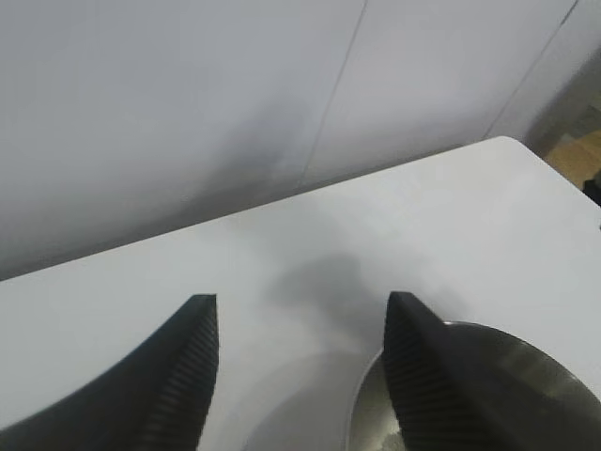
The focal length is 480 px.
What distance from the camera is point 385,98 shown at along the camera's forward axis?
0.644m

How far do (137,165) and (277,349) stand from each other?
0.232 metres

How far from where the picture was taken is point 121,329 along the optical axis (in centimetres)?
41.6

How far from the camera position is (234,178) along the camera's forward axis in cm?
59.3

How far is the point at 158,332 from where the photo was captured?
9.8cm

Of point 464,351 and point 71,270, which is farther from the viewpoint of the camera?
point 71,270

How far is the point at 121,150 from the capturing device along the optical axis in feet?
1.538

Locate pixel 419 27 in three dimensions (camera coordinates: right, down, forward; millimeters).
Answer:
(133, -219, 574)

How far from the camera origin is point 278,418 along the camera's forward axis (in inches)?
15.50

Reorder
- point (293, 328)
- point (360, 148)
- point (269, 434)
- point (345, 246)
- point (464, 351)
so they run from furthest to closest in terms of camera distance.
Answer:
point (360, 148)
point (345, 246)
point (293, 328)
point (269, 434)
point (464, 351)

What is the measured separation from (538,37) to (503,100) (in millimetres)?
123

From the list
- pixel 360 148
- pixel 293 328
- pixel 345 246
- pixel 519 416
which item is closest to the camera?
pixel 519 416

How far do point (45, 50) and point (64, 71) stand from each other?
2.3cm

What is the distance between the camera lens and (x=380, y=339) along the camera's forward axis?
0.474 m

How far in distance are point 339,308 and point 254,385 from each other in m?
0.121

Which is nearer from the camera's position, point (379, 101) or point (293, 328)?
point (293, 328)

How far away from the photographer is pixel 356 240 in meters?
0.567

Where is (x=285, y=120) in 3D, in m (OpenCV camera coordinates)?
(-0.025, -0.108, 0.567)

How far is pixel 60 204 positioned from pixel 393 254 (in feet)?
1.173

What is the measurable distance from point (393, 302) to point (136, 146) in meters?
0.416

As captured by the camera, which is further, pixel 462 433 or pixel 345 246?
pixel 345 246

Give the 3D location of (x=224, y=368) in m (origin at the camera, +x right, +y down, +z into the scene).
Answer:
(-0.069, 0.132, 0.413)

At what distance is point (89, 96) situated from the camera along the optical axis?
0.408 m
